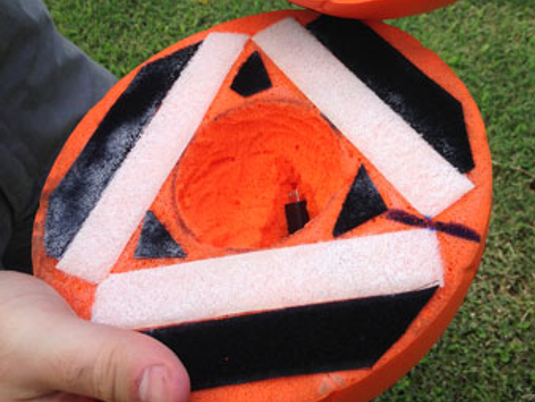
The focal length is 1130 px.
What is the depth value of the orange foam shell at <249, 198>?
Around 51.5 centimetres.
